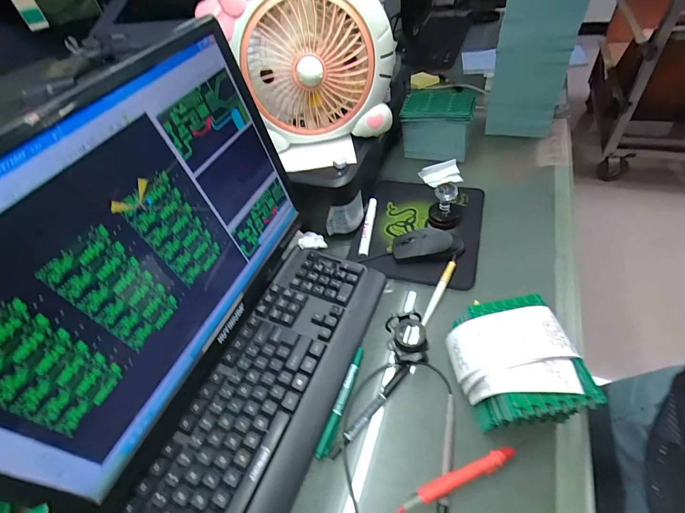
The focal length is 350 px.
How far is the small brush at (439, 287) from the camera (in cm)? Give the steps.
Edge pixels: (454, 258), (423, 325)
Physical size parallel to the image plane ≈ 11.2 cm
Size in the image = √((454 − 423)² + (325 − 258)²) = 74 px
Depth = focal length × physical size ÷ size in the image = 350 × 11.2 ÷ 74 = 53.0 cm
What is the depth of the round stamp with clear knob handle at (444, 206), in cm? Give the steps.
Edge pixels: (445, 183), (445, 230)
Physical size parallel to the image plane ≈ 8.1 cm
Size in the image = 230 − 183 = 47 px
Depth = focal length × physical size ÷ size in the image = 350 × 8.1 ÷ 47 = 60.3 cm
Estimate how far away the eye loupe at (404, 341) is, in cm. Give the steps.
Edge pixels: (401, 314), (413, 364)
Physical size parallel to the image plane ≈ 6.7 cm
Size in the image = √((413 − 401)² + (364 − 314)²) = 51 px
Depth = focal length × physical size ÷ size in the image = 350 × 6.7 ÷ 51 = 46.0 cm
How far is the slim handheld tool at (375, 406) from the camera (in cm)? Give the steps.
Edge pixels: (408, 365), (330, 458)
Physical size parallel to the image plane ≈ 14.7 cm
Size in the image = √((408 − 330)² + (458 − 365)²) = 121 px
Depth = focal length × physical size ÷ size in the image = 350 × 14.7 ÷ 121 = 42.5 cm
